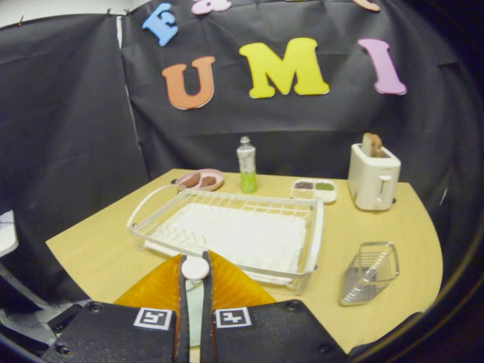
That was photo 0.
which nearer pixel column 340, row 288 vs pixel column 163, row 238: pixel column 340, row 288
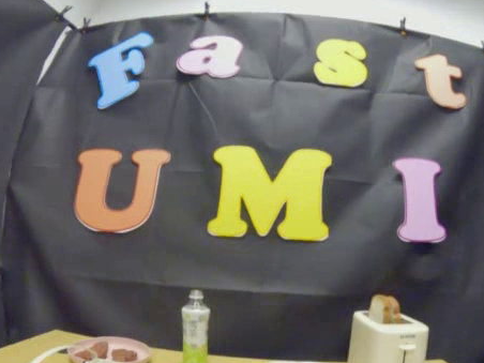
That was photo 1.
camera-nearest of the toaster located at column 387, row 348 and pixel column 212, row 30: the toaster located at column 387, row 348
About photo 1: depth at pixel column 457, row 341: 0.73 m
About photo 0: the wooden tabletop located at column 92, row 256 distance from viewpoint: 0.39 m
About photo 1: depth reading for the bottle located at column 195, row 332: 0.66 m
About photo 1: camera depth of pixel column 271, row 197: 0.88 m
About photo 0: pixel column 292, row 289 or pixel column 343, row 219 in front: pixel column 292, row 289
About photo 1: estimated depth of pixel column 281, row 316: 0.81 m
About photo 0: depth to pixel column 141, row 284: 0.09 m
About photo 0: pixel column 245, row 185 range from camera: 0.67 m
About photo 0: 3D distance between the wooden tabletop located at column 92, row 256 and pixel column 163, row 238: 0.22 m
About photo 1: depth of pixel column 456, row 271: 0.79 m
